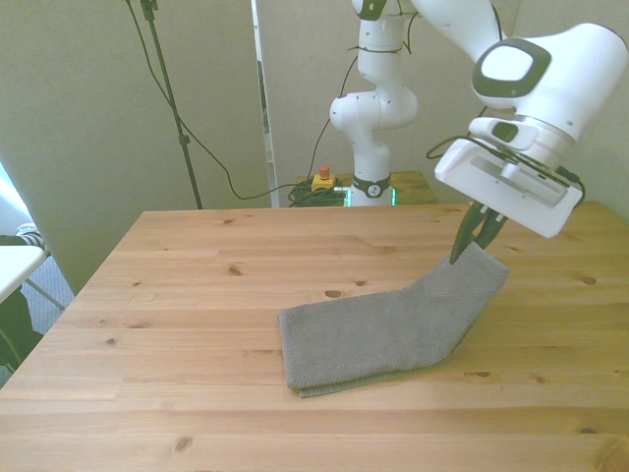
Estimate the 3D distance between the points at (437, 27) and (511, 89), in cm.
24.2
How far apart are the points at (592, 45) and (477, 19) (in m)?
0.242
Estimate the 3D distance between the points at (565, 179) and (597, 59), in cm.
15.5
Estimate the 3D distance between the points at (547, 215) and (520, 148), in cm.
11.4
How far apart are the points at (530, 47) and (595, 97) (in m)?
0.104
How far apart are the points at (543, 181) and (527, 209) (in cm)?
4.4
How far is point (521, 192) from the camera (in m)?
0.531
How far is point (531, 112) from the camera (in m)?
0.497
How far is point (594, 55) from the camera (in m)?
0.460
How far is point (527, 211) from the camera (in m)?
0.538
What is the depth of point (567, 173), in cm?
53.3
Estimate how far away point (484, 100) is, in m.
0.565
